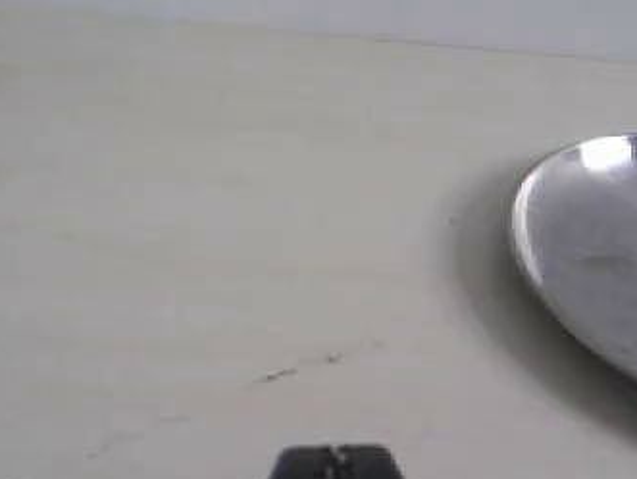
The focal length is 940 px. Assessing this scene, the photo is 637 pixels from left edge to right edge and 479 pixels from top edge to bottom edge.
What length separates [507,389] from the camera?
0.385m

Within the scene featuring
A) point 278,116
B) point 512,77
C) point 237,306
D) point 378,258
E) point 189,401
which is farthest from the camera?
point 512,77

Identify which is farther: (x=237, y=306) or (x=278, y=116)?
(x=278, y=116)

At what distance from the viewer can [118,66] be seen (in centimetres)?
60.7

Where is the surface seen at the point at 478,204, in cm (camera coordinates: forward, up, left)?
(50.3, 1.8, -8.5)

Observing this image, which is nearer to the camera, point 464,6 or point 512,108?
point 512,108

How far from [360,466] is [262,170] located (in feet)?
1.355

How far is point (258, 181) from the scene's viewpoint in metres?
0.504

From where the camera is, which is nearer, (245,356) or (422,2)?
(245,356)

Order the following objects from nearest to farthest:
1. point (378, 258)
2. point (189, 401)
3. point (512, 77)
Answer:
point (189, 401) < point (378, 258) < point (512, 77)

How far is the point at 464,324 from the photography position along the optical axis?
41.8cm

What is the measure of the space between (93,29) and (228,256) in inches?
10.81

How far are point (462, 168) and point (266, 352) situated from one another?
19.8cm

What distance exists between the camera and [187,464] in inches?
13.28

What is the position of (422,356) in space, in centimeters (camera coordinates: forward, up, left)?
(39.7, -5.0, -4.4)

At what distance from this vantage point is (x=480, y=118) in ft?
1.932

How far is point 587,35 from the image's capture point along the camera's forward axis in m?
0.674

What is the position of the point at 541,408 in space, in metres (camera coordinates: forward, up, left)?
(0.377, -0.068, -0.089)

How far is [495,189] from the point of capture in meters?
0.518

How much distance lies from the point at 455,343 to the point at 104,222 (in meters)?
0.179

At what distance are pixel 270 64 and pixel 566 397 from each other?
1.089ft

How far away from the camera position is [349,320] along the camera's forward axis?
0.413 m

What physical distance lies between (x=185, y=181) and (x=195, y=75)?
5.05 inches
